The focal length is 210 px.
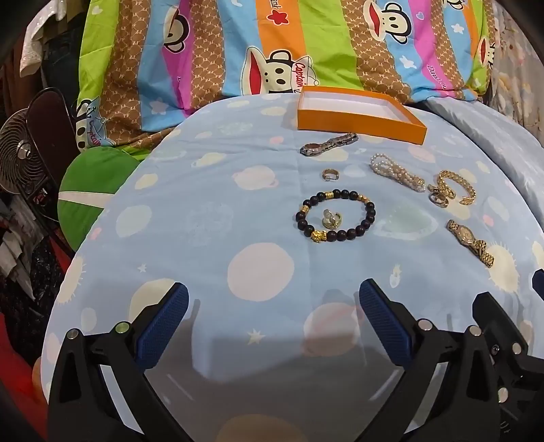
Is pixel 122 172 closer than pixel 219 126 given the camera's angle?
No

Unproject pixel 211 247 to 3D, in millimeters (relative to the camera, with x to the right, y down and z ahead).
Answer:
(-47, 21, 160)

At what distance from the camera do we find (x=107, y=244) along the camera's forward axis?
0.170 metres

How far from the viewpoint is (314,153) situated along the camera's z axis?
0.239 m

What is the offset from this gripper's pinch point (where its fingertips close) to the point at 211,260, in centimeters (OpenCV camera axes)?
(-4.5, -0.5, 2.1)

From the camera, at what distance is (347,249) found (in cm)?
14.7

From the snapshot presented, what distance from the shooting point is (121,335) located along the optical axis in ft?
0.186

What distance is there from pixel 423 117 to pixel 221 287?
540 millimetres

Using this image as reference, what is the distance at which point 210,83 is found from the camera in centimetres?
48.8

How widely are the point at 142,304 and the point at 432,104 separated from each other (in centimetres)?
72.3

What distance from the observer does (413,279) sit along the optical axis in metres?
0.122

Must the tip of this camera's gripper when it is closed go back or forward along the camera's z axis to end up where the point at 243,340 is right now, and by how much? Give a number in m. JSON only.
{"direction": "back", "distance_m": 0.020}

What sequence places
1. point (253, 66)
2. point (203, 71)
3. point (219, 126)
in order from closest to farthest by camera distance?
point (219, 126)
point (253, 66)
point (203, 71)

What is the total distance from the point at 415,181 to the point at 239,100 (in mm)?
428

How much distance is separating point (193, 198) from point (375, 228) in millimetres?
173

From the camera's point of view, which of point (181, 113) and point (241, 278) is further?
point (181, 113)

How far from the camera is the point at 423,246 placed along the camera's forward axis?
138 mm

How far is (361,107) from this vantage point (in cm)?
36.4

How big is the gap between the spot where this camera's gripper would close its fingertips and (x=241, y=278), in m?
0.023

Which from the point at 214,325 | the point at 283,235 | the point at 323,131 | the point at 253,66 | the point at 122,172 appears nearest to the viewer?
the point at 214,325

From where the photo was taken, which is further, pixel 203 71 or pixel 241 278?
pixel 203 71

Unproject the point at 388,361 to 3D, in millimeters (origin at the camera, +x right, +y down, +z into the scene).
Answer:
(69, 84, 89)

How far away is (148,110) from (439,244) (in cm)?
69.7

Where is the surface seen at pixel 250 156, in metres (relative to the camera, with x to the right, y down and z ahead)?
(-0.026, -0.077, 0.246)

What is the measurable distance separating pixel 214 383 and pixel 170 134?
0.395 meters

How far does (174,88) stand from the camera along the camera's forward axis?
502 millimetres

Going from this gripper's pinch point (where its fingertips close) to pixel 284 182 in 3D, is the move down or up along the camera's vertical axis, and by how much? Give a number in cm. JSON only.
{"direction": "up", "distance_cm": 7.3}
